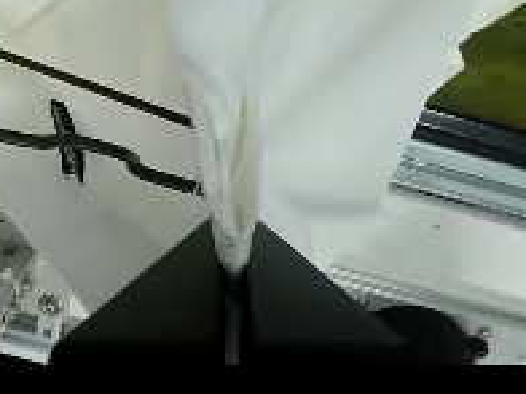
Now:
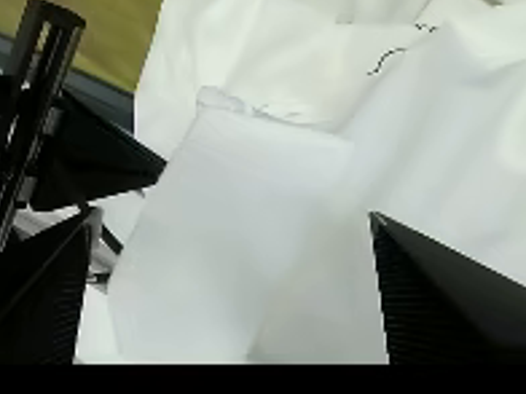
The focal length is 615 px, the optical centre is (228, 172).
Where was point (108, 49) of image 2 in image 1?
out of view
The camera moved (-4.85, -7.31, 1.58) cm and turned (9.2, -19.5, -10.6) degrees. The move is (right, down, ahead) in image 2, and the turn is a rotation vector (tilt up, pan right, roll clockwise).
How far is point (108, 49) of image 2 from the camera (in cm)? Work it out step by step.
Same point in image 1: out of view, so can't triangulate
Estimated depth ≈ 49.3 cm
